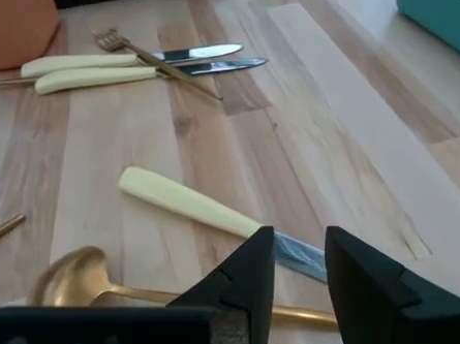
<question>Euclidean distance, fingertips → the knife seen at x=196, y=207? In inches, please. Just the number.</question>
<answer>4.6</answer>
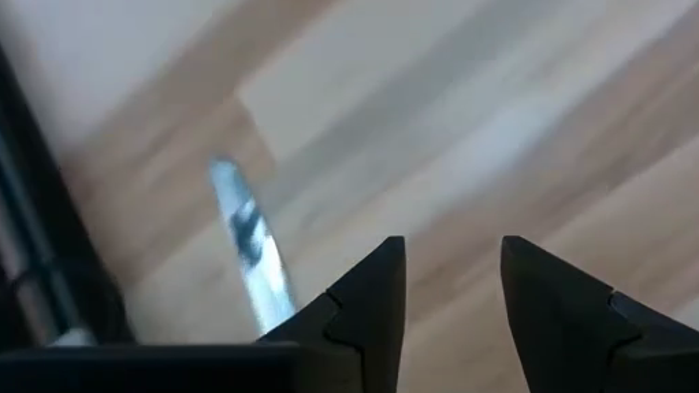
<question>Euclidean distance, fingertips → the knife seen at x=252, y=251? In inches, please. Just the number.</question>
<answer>4.7</answer>
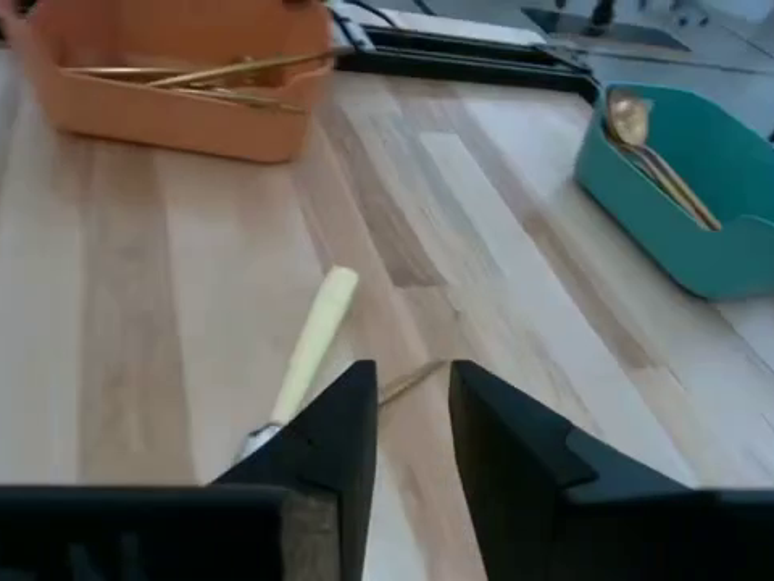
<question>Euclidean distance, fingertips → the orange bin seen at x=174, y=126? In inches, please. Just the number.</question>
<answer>12.3</answer>
